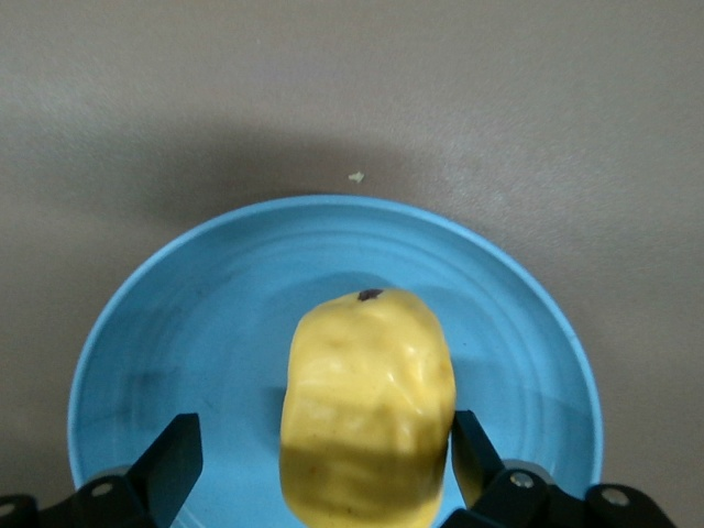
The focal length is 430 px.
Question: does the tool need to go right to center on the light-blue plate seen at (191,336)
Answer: no

